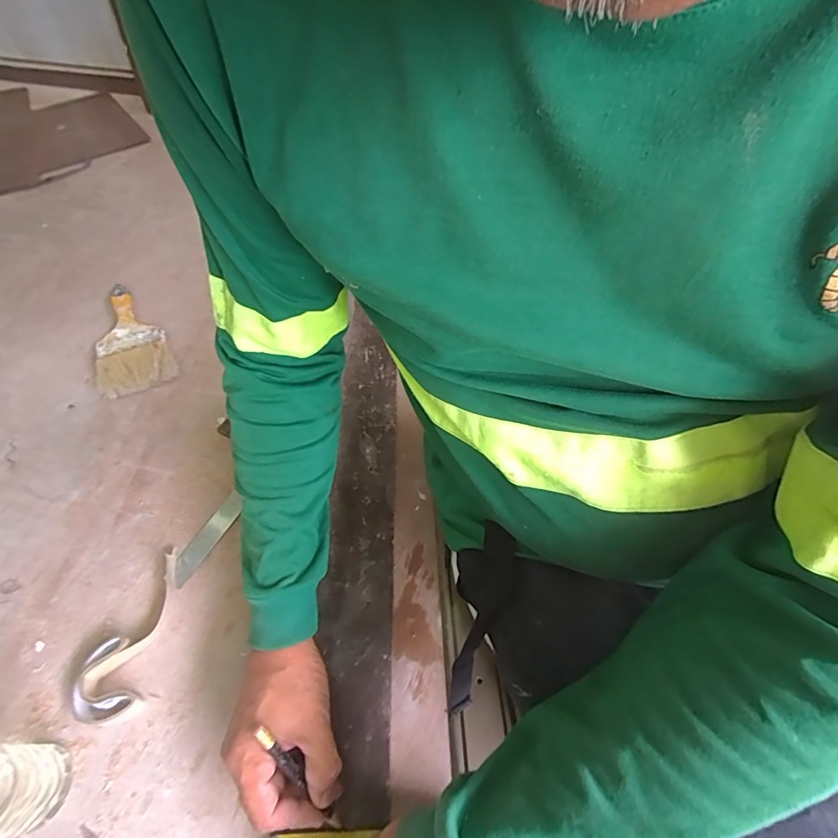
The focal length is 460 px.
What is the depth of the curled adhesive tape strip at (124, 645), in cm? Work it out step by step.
Edges: (165, 548), (117, 720)
Physical size across the line of sight ~ 17.8 cm
Size in pixels = sqrt((165 - 117)**2 + (720 - 548)**2) = 179 px
Distance from the camera = focal length * physical size / size in pixels = 460 * 17.8 / 179 = 45.7 cm
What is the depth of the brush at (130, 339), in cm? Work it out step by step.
Edges: (120, 286), (120, 397)
Physical size across the line of sight ~ 17.1 cm
Size in pixels = 397 - 286 = 111 px
Distance from the camera = focal length * physical size / size in pixels = 460 * 17.1 / 111 = 70.9 cm
